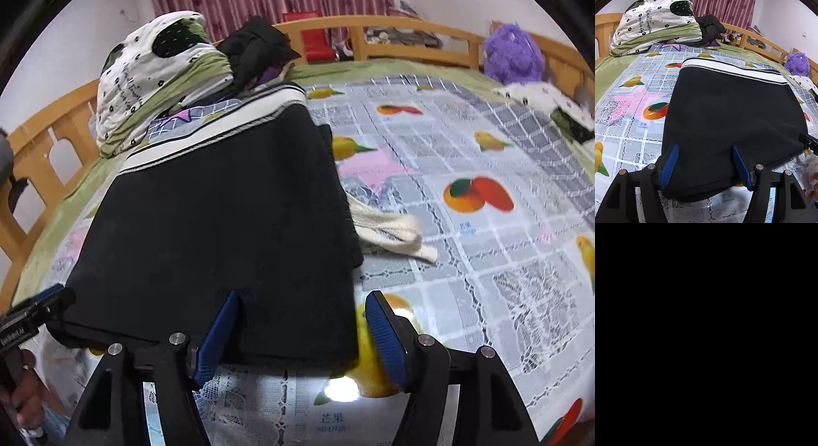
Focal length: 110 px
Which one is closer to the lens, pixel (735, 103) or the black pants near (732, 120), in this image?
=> The black pants near (732, 120)
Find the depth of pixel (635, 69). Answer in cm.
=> 30.1 cm
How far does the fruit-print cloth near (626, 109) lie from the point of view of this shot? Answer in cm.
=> 17.1 cm
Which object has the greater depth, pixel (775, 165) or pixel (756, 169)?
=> Pixel (775, 165)
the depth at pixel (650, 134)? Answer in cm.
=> 14.7 cm
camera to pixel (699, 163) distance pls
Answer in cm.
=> 10.5 cm
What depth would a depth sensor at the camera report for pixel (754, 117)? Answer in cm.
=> 16.4 cm
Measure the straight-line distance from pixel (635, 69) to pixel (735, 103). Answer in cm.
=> 36.0 cm
